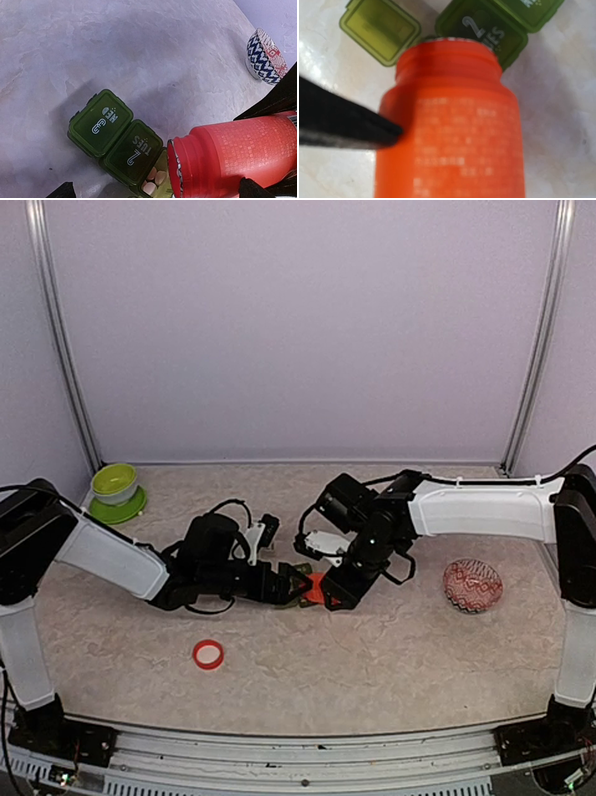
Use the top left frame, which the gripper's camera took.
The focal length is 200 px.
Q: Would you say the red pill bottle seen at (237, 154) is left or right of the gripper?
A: Right, as far as I can tell.
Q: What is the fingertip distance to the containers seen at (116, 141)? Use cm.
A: Something like 4.4 centimeters.
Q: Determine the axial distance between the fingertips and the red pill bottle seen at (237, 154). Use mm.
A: It's 9 millimeters.
